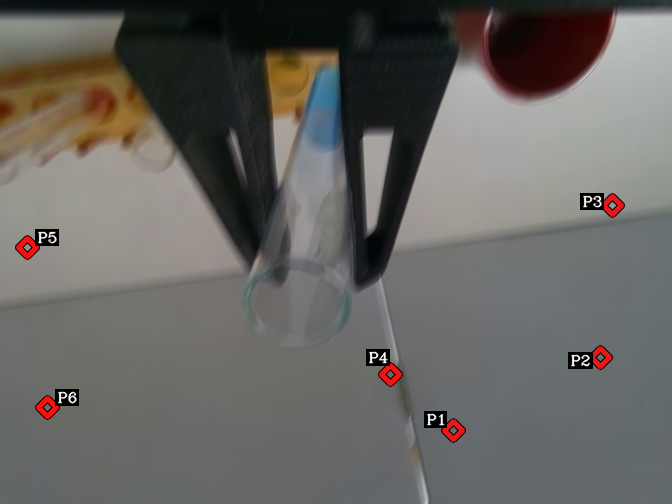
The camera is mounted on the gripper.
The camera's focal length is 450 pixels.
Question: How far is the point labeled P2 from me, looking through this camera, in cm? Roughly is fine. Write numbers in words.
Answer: Thirty-two centimetres

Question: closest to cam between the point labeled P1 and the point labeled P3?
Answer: The point labeled P1

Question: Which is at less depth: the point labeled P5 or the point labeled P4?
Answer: The point labeled P4

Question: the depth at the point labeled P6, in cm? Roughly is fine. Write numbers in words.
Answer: Thirty-six centimetres

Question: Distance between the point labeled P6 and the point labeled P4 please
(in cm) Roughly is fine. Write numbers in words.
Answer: Twenty-seven centimetres

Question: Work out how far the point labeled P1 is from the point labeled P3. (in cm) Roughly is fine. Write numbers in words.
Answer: Thirty-one centimetres

